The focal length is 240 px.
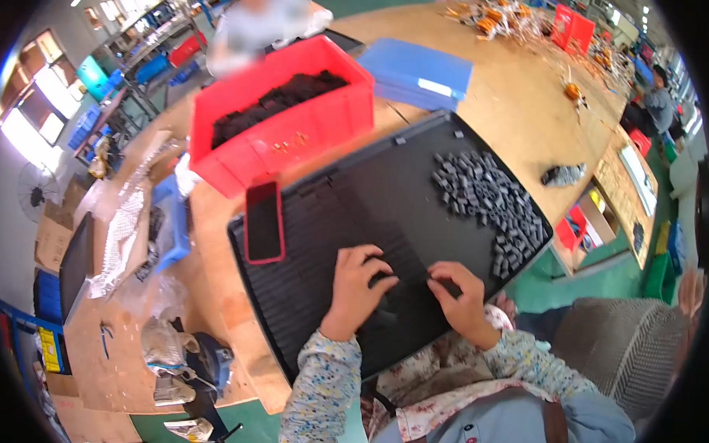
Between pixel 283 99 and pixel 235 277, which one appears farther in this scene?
pixel 283 99

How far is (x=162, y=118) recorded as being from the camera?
784mm

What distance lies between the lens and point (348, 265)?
0.363 metres

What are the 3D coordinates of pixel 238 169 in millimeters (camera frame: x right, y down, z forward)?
(-241, -106, 447)

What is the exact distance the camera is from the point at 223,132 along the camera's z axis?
1.581 feet

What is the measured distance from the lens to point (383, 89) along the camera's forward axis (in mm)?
522

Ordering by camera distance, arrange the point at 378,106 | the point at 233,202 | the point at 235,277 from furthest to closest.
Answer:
the point at 378,106 → the point at 233,202 → the point at 235,277

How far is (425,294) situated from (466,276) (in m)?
0.089

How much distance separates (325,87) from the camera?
1.668 ft

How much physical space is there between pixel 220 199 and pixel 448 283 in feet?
1.679

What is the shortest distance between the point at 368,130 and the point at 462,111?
0.279 metres

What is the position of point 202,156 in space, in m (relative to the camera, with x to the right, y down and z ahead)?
(-0.298, -0.126, 0.389)

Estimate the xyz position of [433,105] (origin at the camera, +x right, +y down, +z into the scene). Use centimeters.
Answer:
(19.6, -28.4, 51.5)

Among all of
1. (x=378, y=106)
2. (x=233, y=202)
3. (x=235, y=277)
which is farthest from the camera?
(x=378, y=106)

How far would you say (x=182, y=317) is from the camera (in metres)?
0.410

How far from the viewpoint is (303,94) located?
0.515 metres

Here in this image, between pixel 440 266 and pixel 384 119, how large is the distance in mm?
378

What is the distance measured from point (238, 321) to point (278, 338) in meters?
0.096

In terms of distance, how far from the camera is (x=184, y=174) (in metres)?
0.504

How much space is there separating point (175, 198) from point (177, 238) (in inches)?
4.89

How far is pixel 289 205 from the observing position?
18.25 inches
